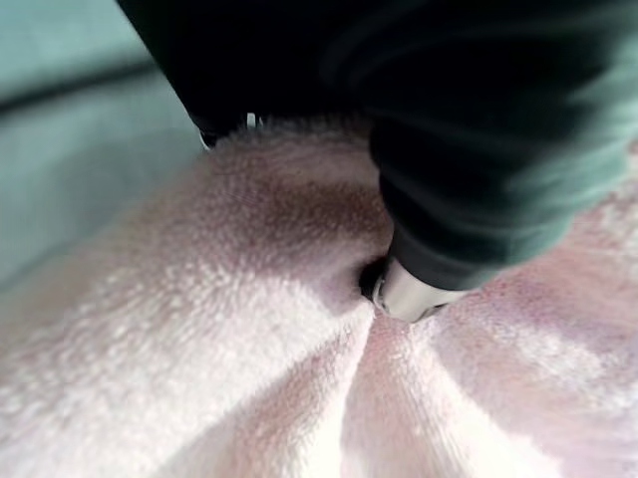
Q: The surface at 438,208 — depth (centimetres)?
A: 6.8 cm
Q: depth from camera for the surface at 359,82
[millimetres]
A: 61 mm
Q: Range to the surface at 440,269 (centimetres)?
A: 8.2 cm
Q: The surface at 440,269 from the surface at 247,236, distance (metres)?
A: 0.064 m
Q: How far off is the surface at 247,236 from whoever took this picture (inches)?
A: 4.3 in
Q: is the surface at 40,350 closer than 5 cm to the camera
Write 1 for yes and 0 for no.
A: 0
